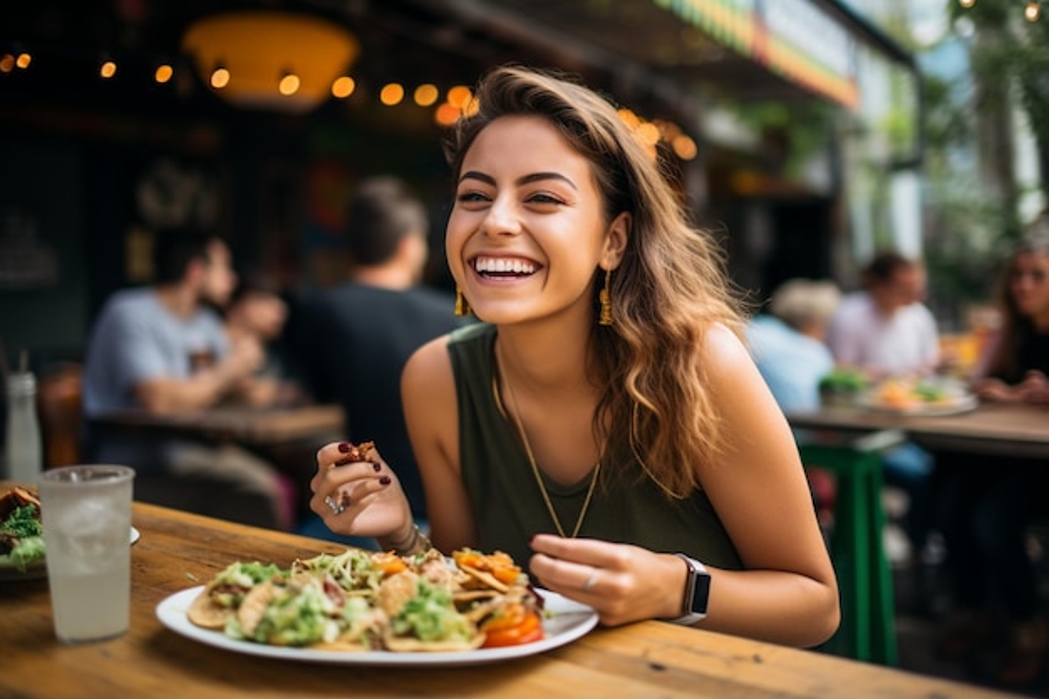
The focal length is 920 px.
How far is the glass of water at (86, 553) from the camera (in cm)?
118.1
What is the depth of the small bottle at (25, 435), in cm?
233.0
